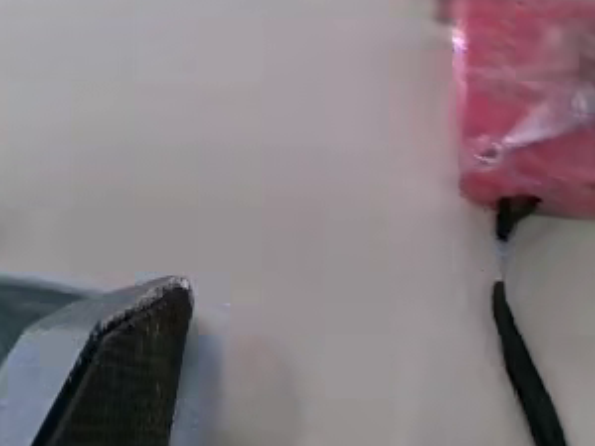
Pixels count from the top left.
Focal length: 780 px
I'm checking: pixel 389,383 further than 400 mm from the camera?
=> No
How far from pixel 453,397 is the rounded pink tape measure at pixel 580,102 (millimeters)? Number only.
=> 80
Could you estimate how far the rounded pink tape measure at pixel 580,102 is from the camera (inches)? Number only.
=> 7.4
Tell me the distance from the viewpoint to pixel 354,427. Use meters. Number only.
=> 0.164
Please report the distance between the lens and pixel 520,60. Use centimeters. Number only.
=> 19.8
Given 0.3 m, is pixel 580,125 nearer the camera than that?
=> Yes
